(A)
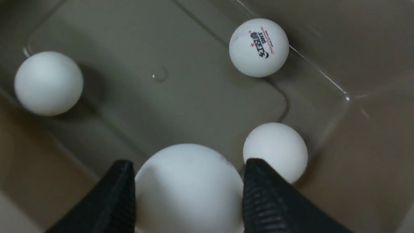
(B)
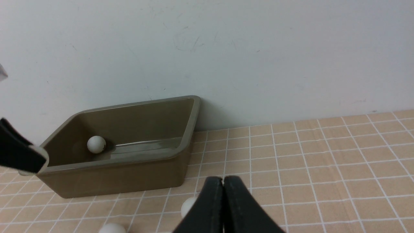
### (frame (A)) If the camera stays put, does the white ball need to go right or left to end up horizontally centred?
Right

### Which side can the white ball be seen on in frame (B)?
Left

